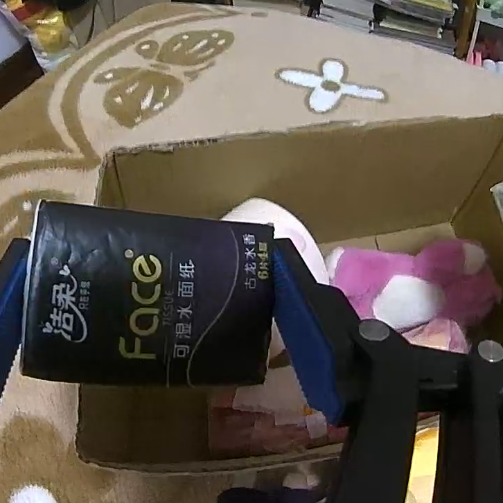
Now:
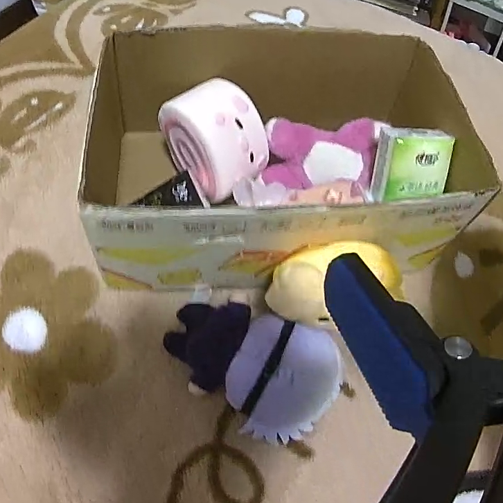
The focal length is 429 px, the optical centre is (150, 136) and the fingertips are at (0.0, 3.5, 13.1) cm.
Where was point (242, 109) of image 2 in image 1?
[297, 244]
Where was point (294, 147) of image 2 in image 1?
[363, 287]
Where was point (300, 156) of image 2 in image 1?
[371, 296]
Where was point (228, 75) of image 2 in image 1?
[273, 194]
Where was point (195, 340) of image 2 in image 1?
out of view
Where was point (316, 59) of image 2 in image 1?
[385, 159]
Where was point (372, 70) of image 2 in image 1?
[451, 161]
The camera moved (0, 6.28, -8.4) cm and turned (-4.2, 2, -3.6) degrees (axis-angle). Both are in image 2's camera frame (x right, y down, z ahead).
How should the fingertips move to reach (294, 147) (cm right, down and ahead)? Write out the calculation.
Same point in image 1: (363, 287)
Lens distortion: too large to triangulate
Depth by eye: about 29.5 cm
Right of the camera: about 10.3 cm
Down from the camera: about 0.8 cm
Offset = (right, down, depth) - fingertips = (10.3, 0.8, 29.5) - (0.0, 3.5, 13.1) = (10.3, -2.7, 16.4) cm
Is that point where the fingertips would close? no
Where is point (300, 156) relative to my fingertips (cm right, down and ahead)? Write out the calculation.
Same point in image 1: (371, 296)
Lens distortion: too large to triangulate
Depth by eye: about 29.5 cm
Right of the camera: about 10.7 cm
Down from the camera: about 1.5 cm
Offset = (right, down, depth) - fingertips = (10.7, 1.5, 29.5) - (0.0, 3.5, 13.1) = (10.7, -2.0, 16.4) cm
Is that point where the fingertips would close? no
